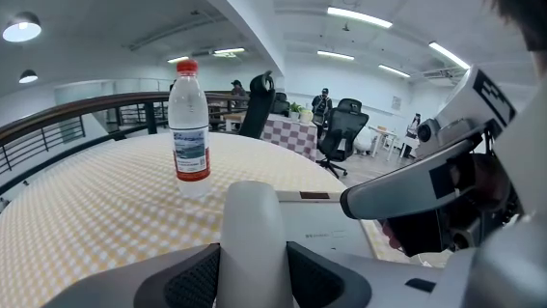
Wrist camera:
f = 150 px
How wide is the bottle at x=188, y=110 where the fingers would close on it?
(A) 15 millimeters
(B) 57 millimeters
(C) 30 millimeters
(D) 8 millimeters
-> (B)
